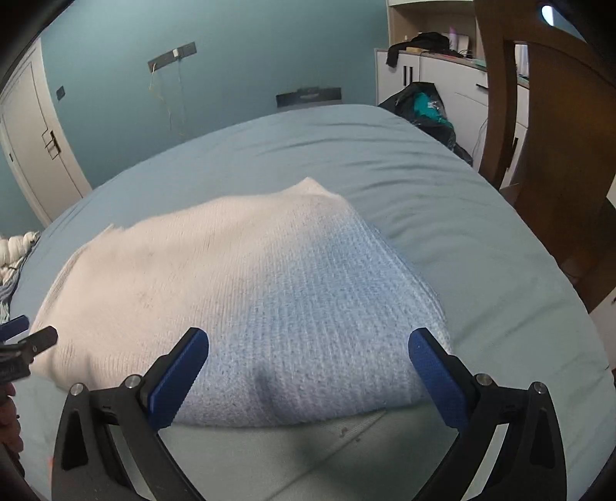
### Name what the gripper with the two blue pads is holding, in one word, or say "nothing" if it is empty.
Nothing

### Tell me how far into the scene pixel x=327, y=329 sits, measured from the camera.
It's roughly 0.17 m from the lens.

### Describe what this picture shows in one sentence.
An open gripper with blue pads is over a cream and blue knitted item laid on a wide grey-green cloth surface, in a room with a teal wall, a white door and white cabinets.

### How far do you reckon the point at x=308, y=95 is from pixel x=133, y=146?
Close to 1.43 m.

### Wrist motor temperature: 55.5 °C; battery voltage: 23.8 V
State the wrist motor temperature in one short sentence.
The wrist motor temperature is 55.5 °C.

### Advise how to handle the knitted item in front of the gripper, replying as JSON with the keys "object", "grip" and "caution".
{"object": "knitted item", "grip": "pinch the fabric gently near an edge", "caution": "move slowly to avoid stretching or snagging the knit"}

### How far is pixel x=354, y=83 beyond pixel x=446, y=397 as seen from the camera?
Roughly 1.32 m farther from the camera.

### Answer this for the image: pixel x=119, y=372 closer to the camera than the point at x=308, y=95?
Yes

